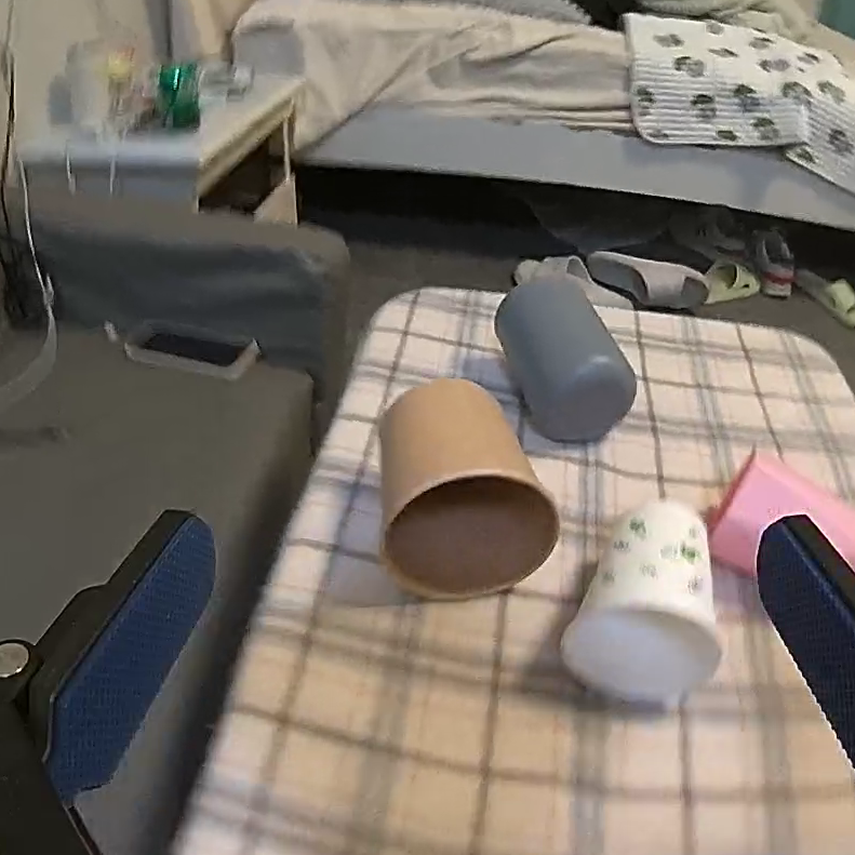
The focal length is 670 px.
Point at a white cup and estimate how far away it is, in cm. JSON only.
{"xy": [643, 637], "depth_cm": 26.6}
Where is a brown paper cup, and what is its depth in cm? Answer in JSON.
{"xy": [468, 519], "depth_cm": 36.7}
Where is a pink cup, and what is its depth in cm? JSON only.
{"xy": [769, 490], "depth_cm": 32.2}
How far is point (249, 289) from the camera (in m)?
0.775
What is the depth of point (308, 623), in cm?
30.4
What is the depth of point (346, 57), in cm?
135.5
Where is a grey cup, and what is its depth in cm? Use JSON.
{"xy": [576, 383], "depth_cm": 40.0}
